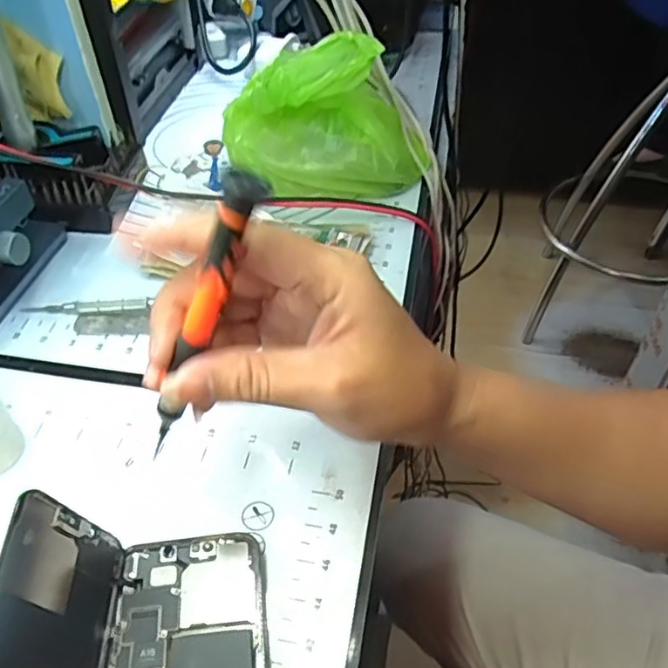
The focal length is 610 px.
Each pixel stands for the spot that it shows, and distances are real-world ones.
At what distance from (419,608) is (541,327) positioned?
100.1cm

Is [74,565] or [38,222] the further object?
[38,222]

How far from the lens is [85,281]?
1.440 feet

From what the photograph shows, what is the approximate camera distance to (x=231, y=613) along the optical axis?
267mm

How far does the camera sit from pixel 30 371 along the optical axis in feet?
1.252

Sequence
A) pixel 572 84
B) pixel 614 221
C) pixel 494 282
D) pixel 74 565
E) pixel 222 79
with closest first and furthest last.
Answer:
pixel 74 565 < pixel 222 79 < pixel 572 84 < pixel 494 282 < pixel 614 221

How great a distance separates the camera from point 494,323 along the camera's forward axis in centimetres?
145.5

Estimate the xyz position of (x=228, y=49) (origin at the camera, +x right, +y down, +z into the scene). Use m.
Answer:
(-0.122, -0.324, 0.736)

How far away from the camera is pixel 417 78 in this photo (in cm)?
66.9

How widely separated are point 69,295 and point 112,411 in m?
0.113

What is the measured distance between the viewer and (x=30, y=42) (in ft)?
1.608

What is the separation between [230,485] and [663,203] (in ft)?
5.885

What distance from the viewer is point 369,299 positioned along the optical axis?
0.245 m

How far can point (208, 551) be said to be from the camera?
288 mm

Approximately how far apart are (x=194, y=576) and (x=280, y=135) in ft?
1.110

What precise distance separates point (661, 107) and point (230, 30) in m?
0.969

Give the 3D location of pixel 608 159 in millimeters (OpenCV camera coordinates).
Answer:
(625, -393, 1435)

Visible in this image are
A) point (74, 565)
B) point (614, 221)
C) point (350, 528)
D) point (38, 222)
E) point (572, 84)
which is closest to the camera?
point (74, 565)

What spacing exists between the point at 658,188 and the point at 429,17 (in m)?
1.067

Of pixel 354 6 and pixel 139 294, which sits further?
pixel 354 6

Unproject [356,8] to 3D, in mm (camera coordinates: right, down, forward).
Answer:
(17, -247, 494)

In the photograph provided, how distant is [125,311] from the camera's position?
41.7 centimetres

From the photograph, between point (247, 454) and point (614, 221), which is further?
point (614, 221)
